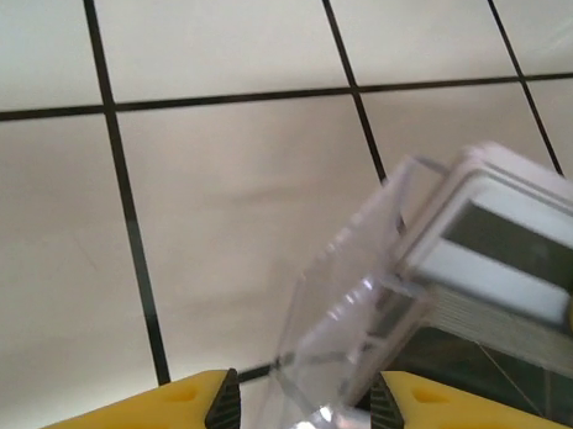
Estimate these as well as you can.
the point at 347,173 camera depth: 0.195 m
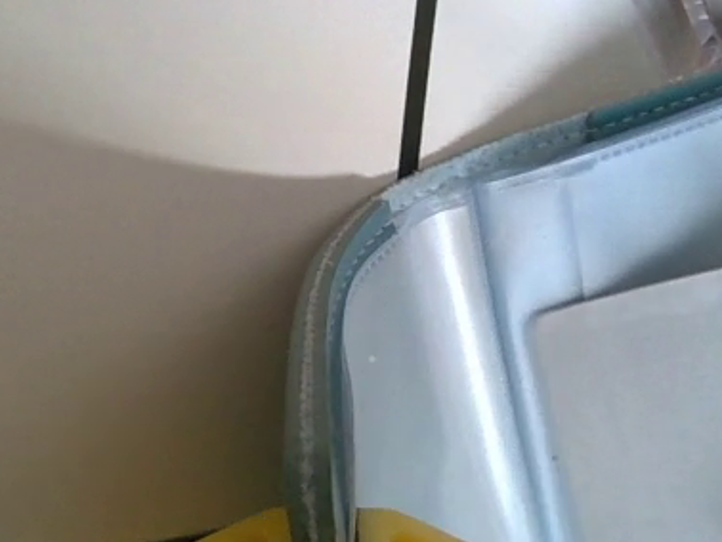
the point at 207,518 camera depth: 0.096 m
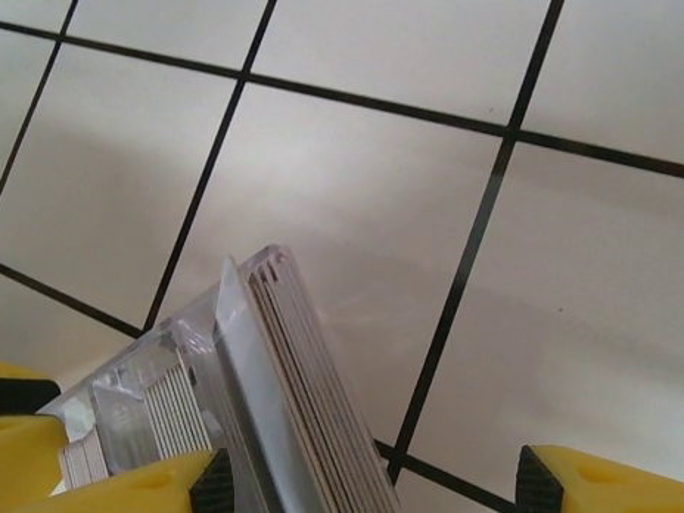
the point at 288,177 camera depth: 0.197 m
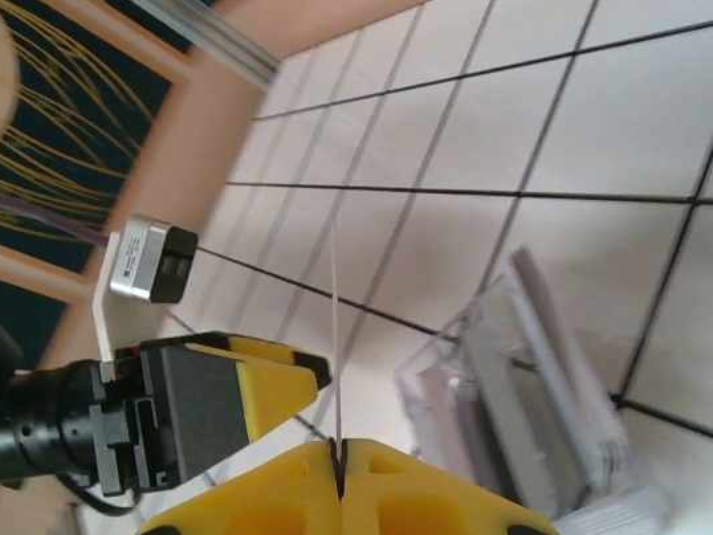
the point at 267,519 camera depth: 0.070 m
